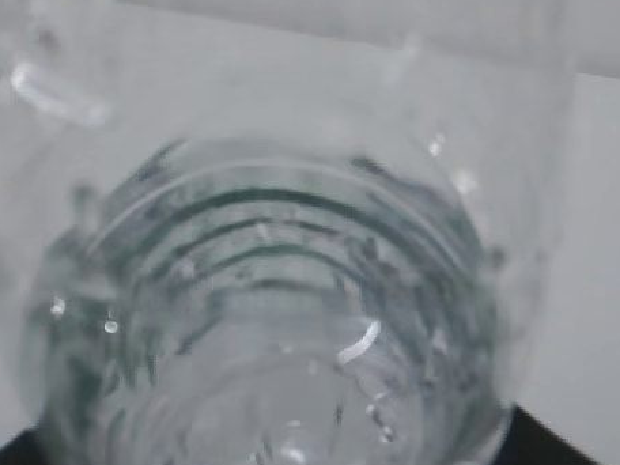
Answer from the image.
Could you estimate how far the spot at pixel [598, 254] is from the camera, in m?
0.320 m
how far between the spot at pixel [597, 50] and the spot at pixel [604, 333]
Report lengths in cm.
25.6 cm
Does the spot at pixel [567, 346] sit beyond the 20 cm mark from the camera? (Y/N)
Y
